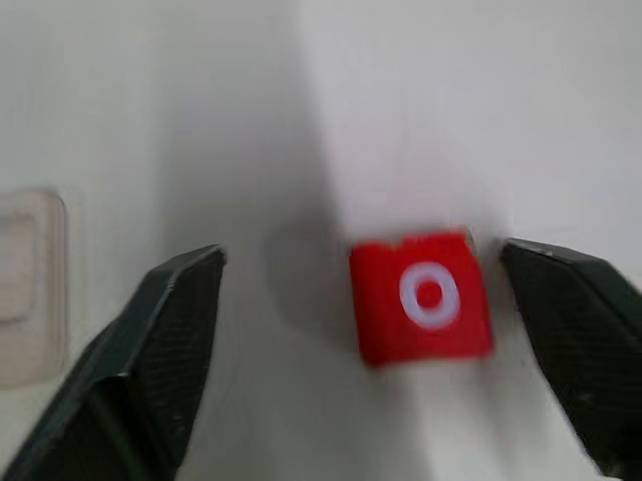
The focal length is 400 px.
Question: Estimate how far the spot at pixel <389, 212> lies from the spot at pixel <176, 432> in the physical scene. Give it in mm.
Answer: 73 mm

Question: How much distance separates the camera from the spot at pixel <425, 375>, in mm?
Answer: 96 mm

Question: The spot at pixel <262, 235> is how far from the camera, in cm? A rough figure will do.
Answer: 11 cm

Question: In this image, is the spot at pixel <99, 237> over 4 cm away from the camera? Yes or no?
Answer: yes

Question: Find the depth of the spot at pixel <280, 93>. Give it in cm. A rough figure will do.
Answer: 12 cm

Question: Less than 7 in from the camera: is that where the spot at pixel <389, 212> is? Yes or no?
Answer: yes

